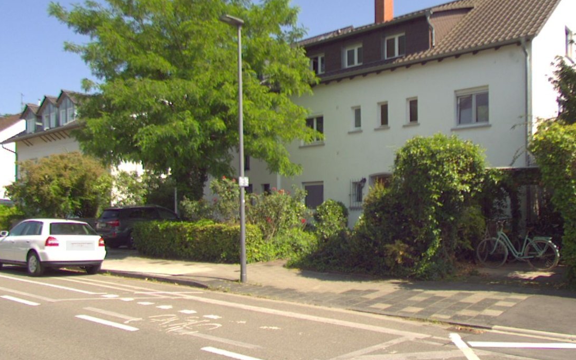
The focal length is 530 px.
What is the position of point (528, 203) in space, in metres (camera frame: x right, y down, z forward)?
(7.20, 0.68, 15.51)

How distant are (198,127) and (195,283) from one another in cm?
530

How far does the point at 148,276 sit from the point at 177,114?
245 inches

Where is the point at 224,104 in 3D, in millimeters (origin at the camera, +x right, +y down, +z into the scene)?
(-1956, -2256, 16455)

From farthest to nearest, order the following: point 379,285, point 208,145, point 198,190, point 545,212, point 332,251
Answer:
1. point 198,190
2. point 208,145
3. point 545,212
4. point 332,251
5. point 379,285

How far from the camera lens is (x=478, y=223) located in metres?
13.3

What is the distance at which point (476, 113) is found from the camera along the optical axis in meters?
17.0

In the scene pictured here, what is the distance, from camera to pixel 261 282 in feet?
39.8

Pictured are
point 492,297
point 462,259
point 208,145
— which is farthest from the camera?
point 208,145

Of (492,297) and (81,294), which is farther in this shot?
(81,294)

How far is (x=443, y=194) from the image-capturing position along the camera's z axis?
435 inches

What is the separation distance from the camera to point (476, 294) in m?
9.46

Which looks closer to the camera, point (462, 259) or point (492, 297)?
point (492, 297)

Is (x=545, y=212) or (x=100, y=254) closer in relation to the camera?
(x=100, y=254)

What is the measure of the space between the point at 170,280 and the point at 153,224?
20.1ft

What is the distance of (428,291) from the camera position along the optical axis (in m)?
10.3

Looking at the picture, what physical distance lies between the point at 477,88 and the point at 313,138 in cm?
563

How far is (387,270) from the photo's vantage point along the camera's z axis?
11.9 metres

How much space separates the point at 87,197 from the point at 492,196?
21582 millimetres

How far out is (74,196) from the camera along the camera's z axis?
27.1m

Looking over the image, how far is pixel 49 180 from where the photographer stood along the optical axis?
25.6 metres

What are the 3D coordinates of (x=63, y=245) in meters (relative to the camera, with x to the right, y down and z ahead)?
(-5.51, 1.57, 13.17)

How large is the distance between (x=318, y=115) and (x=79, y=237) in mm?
10541
